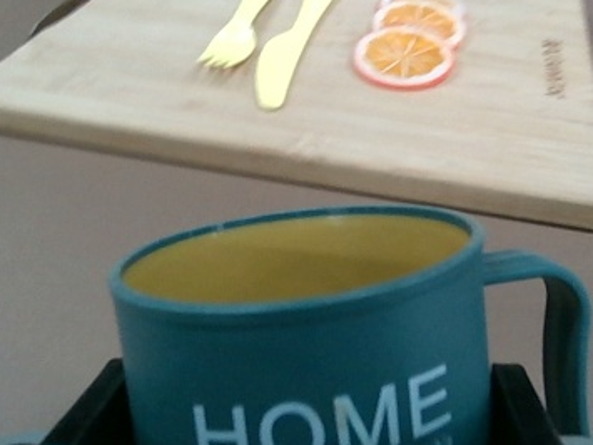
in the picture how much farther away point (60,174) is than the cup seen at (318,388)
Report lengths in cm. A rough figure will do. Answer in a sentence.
It's 21 cm farther away.
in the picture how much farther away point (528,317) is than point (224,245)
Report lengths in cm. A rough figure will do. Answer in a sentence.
It's 9 cm farther away.
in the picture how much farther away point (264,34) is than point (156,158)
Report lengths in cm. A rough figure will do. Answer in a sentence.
It's 6 cm farther away.
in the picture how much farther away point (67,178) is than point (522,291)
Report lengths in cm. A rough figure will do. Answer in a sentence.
It's 6 cm farther away.
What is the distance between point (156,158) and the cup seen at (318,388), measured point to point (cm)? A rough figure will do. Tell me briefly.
Estimated: 24 cm.
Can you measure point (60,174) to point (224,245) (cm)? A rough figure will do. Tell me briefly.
Roughly 19 cm in a straight line.
